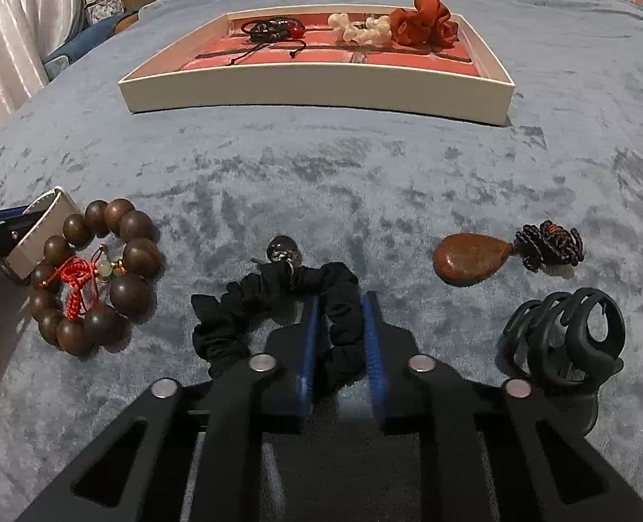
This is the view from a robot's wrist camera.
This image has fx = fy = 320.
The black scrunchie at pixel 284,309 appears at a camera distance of 127 mm.
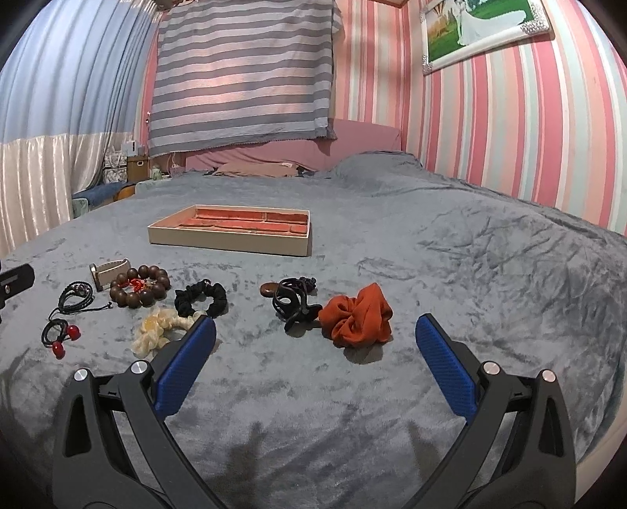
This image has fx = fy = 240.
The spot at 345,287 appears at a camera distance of 338 mm.
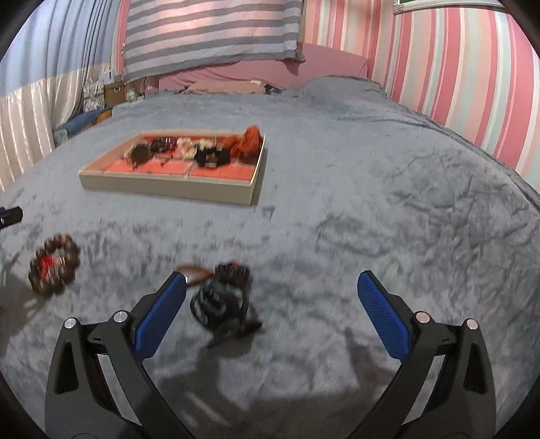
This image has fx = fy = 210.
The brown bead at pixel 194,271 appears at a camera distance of 184 mm.
